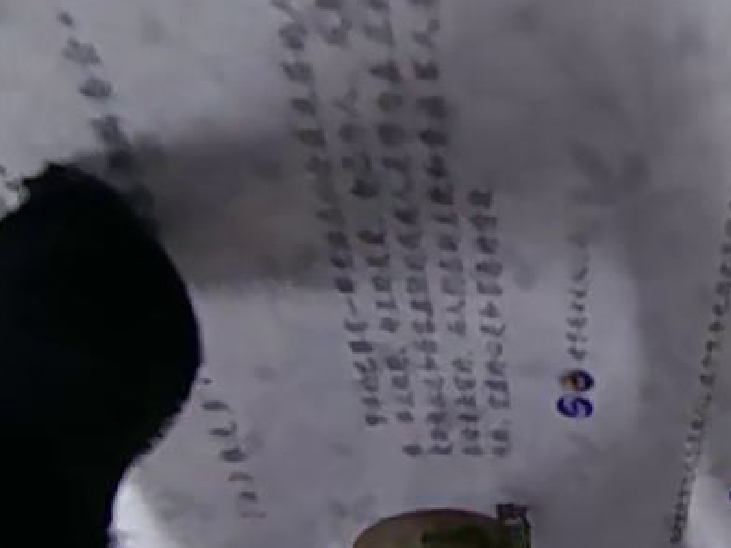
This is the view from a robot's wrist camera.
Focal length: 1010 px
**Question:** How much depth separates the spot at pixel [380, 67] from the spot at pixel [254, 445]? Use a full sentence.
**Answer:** From the camera, the spot at pixel [254, 445] is more distant than the spot at pixel [380, 67] by 3.7 cm.

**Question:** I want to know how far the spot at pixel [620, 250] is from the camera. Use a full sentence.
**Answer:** The estimated depth of the spot at pixel [620, 250] from the camera is 12.1 cm.

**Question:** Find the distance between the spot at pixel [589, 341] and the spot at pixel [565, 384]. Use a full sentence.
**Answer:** The spot at pixel [589, 341] and the spot at pixel [565, 384] sit about 0.9 cm from each other.

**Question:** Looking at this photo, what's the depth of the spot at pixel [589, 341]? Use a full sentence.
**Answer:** The picture puts the spot at pixel [589, 341] at a depth of 13.2 cm.

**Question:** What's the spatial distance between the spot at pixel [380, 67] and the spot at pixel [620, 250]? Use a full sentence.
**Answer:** The vector from the spot at pixel [380, 67] to the spot at pixel [620, 250] has a length of 3.7 cm.

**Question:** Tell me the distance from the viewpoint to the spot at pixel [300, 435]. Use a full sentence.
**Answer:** From the lens, the spot at pixel [300, 435] is about 14.4 cm away.

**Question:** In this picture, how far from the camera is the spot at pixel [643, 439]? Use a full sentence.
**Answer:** Measured from the camera, the spot at pixel [643, 439] is 14.4 cm away.

